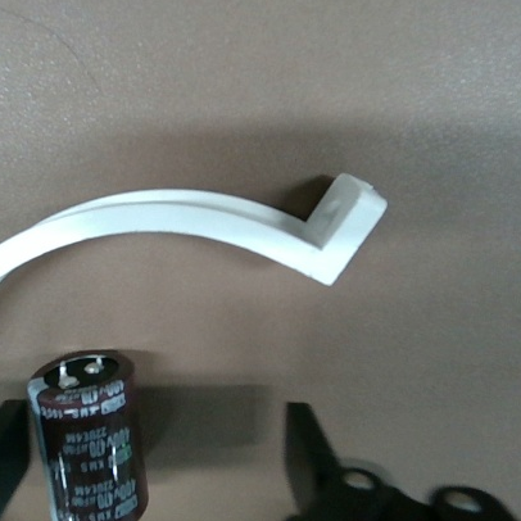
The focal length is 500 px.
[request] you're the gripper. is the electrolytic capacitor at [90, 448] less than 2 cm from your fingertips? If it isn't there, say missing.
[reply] no
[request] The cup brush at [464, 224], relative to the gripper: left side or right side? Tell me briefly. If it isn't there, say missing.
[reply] missing
